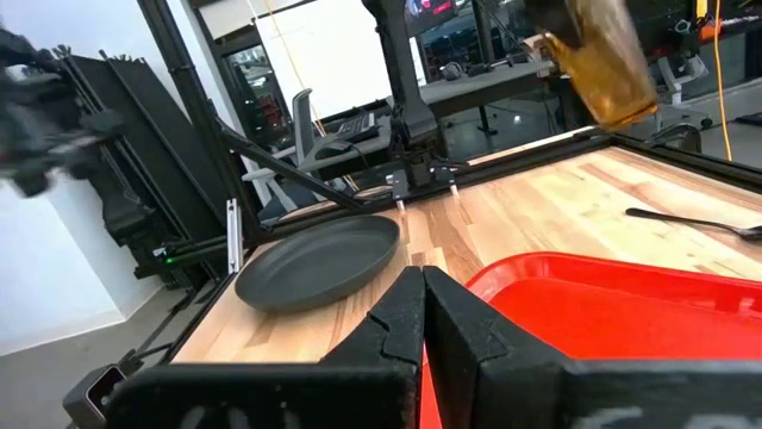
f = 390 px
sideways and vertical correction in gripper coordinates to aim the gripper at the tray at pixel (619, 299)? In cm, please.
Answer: Right: 19.8 cm and down: 13.7 cm.
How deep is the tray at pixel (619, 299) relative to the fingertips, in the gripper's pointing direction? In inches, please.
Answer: 7.9 in.
